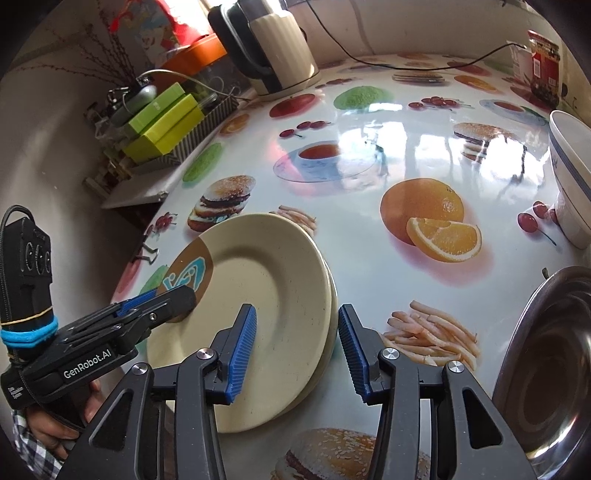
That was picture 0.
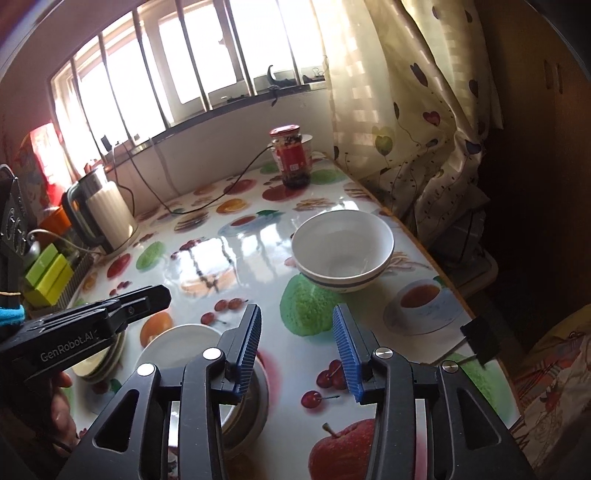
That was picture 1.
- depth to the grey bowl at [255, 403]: 15.0 cm
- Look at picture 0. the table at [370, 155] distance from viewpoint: 19.1 cm
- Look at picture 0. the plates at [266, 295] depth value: 13.4 cm
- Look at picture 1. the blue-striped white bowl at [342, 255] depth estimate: 27.2 cm
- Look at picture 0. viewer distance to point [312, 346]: 10.1 cm
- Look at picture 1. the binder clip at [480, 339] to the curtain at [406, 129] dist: 50.1 cm
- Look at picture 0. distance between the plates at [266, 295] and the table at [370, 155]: 15.6 cm
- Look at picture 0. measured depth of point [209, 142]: 37.7 cm
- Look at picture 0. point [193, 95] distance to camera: 45.1 cm
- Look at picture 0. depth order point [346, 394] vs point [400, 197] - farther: point [400, 197]
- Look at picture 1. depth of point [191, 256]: 38.6 cm
